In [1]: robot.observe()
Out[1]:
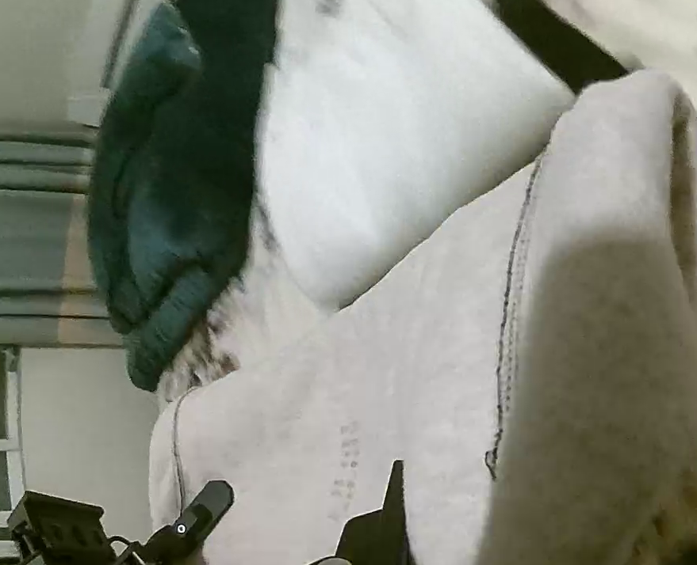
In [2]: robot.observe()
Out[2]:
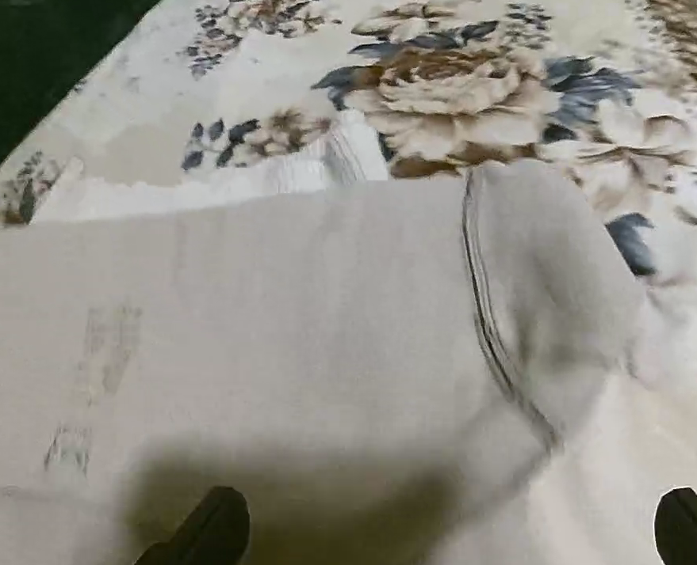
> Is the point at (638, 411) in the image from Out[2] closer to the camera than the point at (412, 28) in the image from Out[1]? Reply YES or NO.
YES
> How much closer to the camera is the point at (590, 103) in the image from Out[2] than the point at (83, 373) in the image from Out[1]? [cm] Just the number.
115.9
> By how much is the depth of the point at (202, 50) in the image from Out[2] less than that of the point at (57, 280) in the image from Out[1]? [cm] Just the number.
107.2
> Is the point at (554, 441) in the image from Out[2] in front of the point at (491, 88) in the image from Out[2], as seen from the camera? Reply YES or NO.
YES
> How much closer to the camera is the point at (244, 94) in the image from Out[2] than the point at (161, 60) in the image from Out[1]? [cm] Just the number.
51.7
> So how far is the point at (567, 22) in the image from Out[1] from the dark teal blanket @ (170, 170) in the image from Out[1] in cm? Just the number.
71.8
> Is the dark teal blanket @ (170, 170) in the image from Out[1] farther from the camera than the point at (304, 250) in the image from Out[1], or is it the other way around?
dark teal blanket @ (170, 170) in the image from Out[1]
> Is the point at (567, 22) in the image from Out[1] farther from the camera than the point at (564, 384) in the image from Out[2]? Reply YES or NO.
YES
